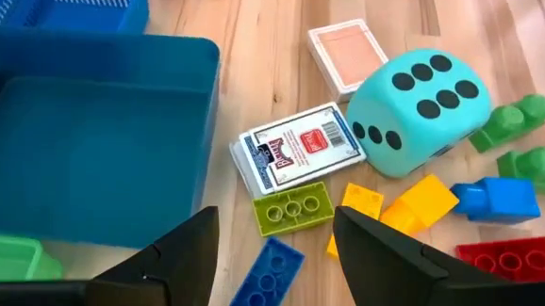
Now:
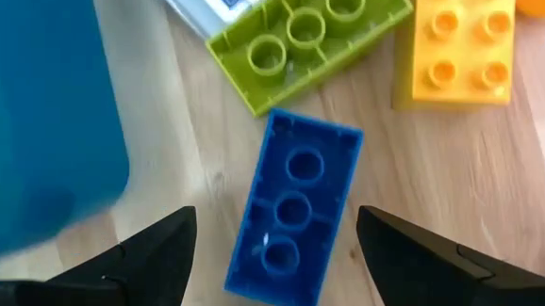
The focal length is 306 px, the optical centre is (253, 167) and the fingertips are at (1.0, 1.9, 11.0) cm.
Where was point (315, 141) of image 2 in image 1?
[284, 254]
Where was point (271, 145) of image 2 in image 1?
[265, 250]
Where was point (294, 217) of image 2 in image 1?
[267, 286]
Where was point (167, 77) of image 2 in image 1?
[227, 204]
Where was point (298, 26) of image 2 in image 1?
[290, 206]
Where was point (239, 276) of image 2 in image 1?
out of view
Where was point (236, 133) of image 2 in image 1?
[250, 240]
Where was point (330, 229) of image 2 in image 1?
[280, 296]
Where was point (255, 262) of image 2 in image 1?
[244, 301]
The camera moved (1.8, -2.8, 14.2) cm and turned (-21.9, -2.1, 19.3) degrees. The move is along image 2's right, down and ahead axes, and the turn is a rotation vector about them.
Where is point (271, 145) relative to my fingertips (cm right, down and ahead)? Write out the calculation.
Same point in image 1: (265, 250)
Lens distortion: small
Without the rotation = (265, 250) rotated by (21.9, 2.1, -19.3) degrees = (282, 123)
Disparity in y = 123 - 145 = -22 px
Pixels from centre = 123 - 167 = -44 px
Depth = (focal length · move down - pixels from centre · move ahead) / disparity = (306 · (-2.8) - (-44) · 14.2) / (-22) = (-856.8 - (-624.8)) / (-22) = -232 / (-22) = 10.5 cm
Right of the camera = (x - centre x) · depth / focal length = (271 - 253) · 10.5 / 306 = 0.6 cm
Down from the camera = (y - centre y) · depth / focal length = (145 - 167) · 10.5 / 306 = -0.8 cm
From the fingertips = (right, down, depth) - fingertips = (0.6, -0.8, 10.5) - (1.0, 1.9, 11.0) = (-0.4, -2.7, -0.5) cm
Between the fingers? no
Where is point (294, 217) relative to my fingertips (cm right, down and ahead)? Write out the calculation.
Same point in image 1: (267, 286)
Lens distortion: small
Without the rotation = (267, 286) rotated by (21.9, 2.1, -19.3) degrees = (294, 154)
Disparity in y = 154 - 217 = -63 px
Pixels from centre = 154 - 167 = -13 px
Depth = (focal length · move down - pixels from centre · move ahead) / disparity = (306 · (-2.8) - (-13) · 14.2) / (-63) = (-856.8 - (-184.6)) / (-63) = -672.2 / (-63) = 10.7 cm
Right of the camera = (x - centre x) · depth / focal length = (294 - 253) · 10.7 / 306 = 1.4 cm
Down from the camera = (y - centre y) · depth / focal length = (217 - 167) · 10.7 / 306 = 1.7 cm
From the fingertips = (right, down, depth) - fingertips = (1.4, 1.7, 10.7) - (1.0, 1.9, 11.0) = (0.4, -0.2, -0.3) cm
Between the fingers? yes
